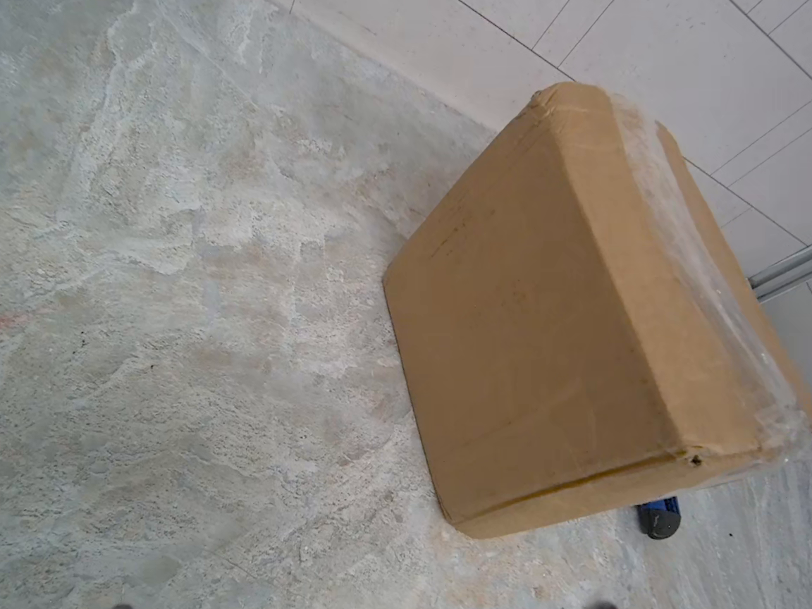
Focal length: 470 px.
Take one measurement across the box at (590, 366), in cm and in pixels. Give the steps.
True span ≈ 18.1 cm
Edges: (496, 137), (646, 500)
Span in the image = sqrt((646 - 496)^2 + (500 - 137)^2) = 393 px
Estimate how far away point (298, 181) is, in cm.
35.5
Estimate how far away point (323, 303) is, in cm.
32.0
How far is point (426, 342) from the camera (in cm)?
30.7
